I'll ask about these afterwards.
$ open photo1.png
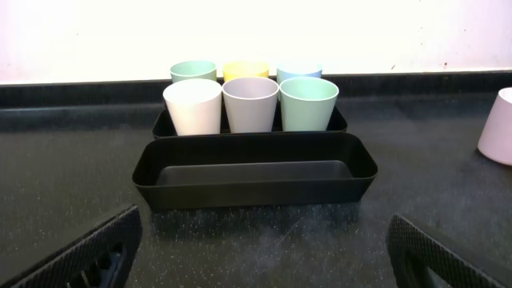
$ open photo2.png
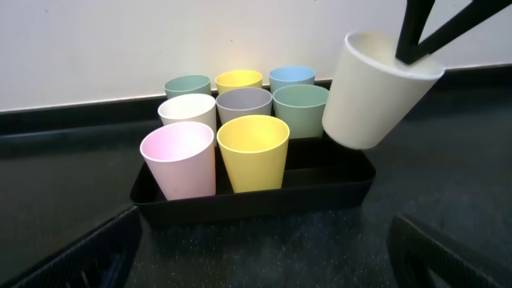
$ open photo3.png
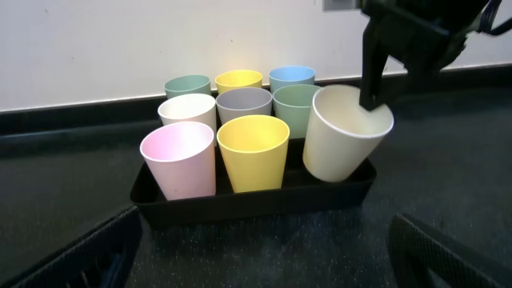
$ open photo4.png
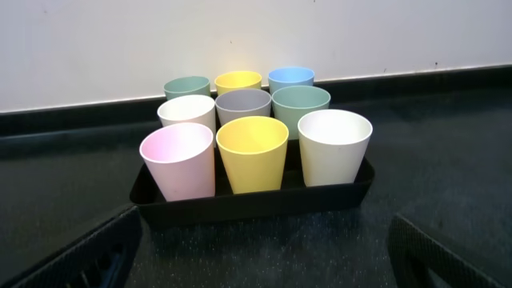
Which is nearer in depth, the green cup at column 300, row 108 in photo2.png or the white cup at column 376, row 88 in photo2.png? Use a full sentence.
Between the green cup at column 300, row 108 in photo2.png and the white cup at column 376, row 88 in photo2.png, the one closer to the camera is the white cup.
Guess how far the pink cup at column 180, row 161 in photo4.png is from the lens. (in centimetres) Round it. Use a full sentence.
The estimated depth of the pink cup at column 180, row 161 in photo4.png from the camera is 23 centimetres.
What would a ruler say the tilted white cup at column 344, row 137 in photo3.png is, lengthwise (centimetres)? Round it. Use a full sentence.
The overall length of the tilted white cup at column 344, row 137 in photo3.png works out to 10 centimetres.
